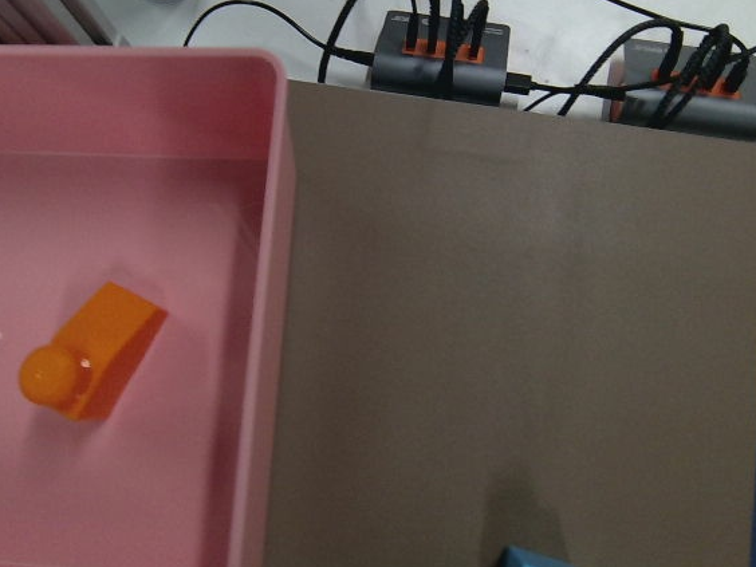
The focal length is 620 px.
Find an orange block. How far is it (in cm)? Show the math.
Position in the image: (77, 374)
Edges: (54, 408), (125, 289)
Apparent size = sqrt((125 - 54)^2 + (408 - 289)^2) = 139 px
True size: about 6.2 cm
Depth = focal length * true size / apparent size = 620 * 6.2 / 139 = 27.7 cm
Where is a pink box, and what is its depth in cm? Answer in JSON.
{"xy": [71, 169], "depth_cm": 33.2}
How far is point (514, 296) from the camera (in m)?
0.309
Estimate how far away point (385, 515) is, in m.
0.288
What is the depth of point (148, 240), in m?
0.321
